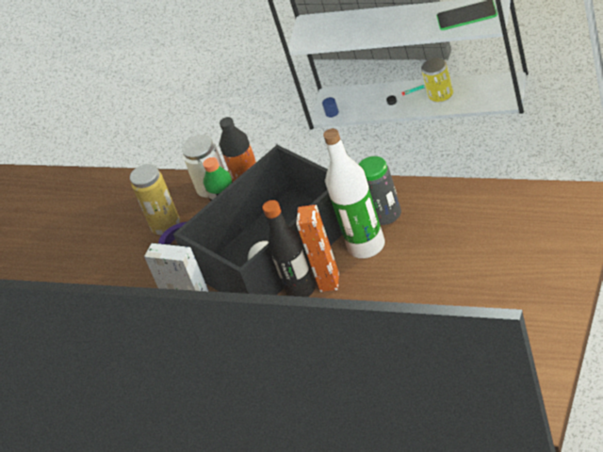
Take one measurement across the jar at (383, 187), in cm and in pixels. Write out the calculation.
Physical size: about 5.0 cm
Opposite edges: (370, 193), (393, 184)
Size in pixels = sqrt((393 - 370)^2 + (193 - 184)^2) = 25 px
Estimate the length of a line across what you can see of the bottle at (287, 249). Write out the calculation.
Physical size: about 6.0 cm
Opposite edges: (271, 255), (301, 244)
Size in pixels = sqrt((301 - 271)^2 + (255 - 244)^2) = 32 px
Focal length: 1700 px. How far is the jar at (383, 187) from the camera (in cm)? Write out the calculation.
Distance from the camera = focal length * physical size / size in pixels = 1700 * 5.0 / 25 = 340.0 cm
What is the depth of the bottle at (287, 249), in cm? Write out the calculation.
Distance from the camera = focal length * physical size / size in pixels = 1700 * 6.0 / 32 = 318.8 cm
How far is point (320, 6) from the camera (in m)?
4.98
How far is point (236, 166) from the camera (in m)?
3.55
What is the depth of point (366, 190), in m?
3.29
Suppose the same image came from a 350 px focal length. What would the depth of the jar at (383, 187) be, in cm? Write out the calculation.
Distance from the camera = focal length * physical size / size in pixels = 350 * 5.0 / 25 = 70.0 cm
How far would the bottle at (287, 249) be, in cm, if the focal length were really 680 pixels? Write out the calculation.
Distance from the camera = focal length * physical size / size in pixels = 680 * 6.0 / 32 = 127.5 cm
